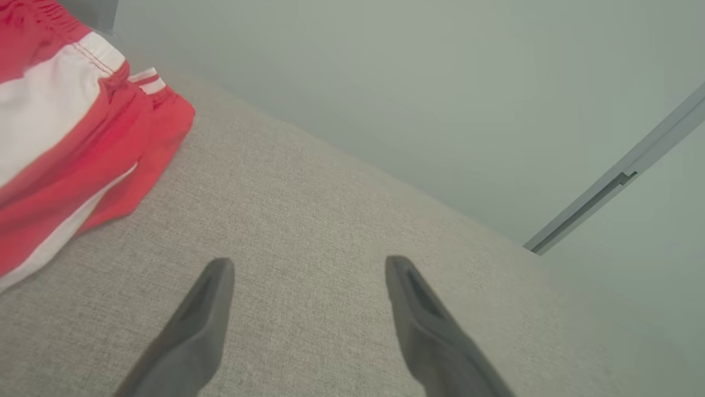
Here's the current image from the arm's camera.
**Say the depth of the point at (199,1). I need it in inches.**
23.6

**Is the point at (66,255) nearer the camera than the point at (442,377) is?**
no

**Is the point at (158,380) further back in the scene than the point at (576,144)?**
no

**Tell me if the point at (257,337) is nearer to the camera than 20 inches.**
yes

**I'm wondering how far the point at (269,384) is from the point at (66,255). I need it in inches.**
4.6

